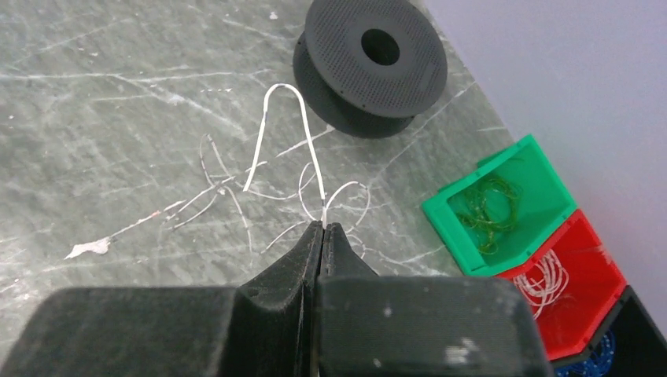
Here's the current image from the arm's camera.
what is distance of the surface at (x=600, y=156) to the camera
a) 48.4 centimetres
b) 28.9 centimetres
a
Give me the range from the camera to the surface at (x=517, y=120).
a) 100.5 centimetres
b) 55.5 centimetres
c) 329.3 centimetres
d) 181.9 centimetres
b
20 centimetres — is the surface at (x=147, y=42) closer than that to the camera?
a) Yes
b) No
b
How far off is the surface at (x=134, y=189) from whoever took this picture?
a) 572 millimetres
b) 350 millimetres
b
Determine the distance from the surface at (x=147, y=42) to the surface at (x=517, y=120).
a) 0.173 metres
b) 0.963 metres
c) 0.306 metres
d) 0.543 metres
d
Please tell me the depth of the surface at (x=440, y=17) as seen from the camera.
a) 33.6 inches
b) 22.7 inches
b
